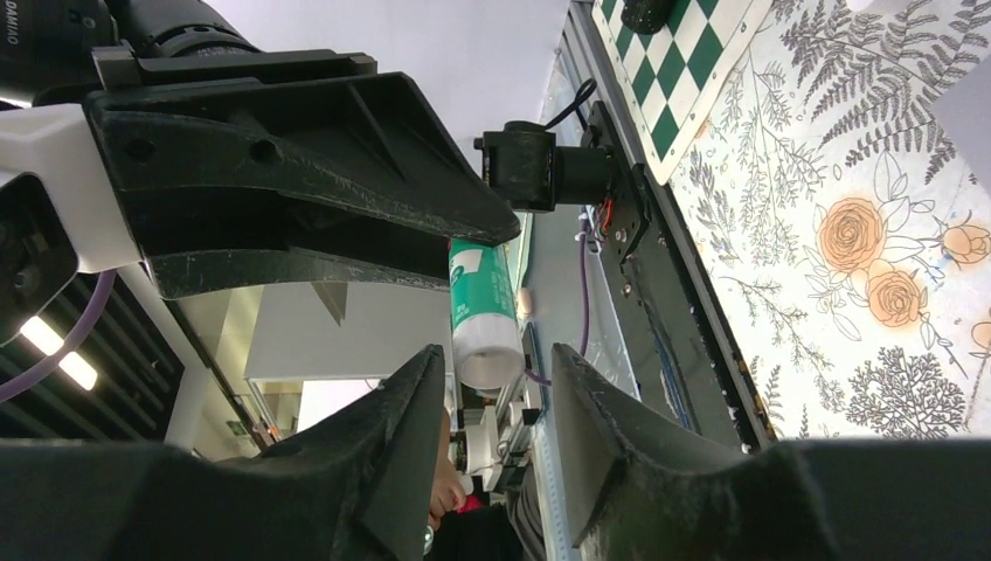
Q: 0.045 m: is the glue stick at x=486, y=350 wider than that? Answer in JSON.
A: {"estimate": false}
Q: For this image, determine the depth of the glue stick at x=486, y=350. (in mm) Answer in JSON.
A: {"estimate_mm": 136}
